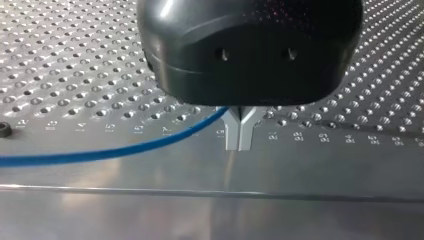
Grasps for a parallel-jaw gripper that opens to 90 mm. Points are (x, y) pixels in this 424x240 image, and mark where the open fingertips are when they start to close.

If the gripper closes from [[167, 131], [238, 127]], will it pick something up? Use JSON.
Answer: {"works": true}

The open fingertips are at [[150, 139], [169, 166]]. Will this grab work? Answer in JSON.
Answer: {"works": false, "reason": "slips"}

